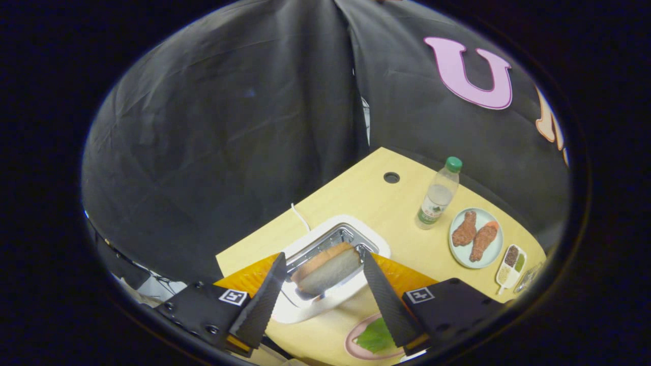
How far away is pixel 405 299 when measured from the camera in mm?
63

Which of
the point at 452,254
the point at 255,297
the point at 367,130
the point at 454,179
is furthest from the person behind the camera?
the point at 367,130

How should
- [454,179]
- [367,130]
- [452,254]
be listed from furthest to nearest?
[367,130] > [452,254] > [454,179]

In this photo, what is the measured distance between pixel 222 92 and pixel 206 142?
0.193m

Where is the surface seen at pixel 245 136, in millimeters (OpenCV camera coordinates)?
(-280, -202, 476)

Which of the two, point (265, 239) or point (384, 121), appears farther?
point (384, 121)

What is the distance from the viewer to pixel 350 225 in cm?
24.7

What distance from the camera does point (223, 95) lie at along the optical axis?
0.351 m

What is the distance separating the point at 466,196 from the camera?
0.420 meters

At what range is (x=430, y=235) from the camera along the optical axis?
0.362 meters

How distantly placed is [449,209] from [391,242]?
22.1 cm

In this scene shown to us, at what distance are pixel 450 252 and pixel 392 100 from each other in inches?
24.20

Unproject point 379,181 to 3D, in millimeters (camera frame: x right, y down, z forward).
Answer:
(163, -32, 532)

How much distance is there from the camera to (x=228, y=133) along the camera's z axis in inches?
17.17

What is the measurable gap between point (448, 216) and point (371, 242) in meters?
0.334

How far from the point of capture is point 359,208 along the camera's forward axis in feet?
1.526

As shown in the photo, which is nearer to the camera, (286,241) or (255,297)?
(255,297)

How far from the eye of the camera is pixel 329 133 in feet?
2.130

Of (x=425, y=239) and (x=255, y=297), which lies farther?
(x=425, y=239)

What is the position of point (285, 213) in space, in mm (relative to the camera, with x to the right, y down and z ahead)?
(-135, 84, 490)

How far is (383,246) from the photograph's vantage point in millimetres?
205

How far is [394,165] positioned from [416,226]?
286mm

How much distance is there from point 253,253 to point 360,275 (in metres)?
0.340
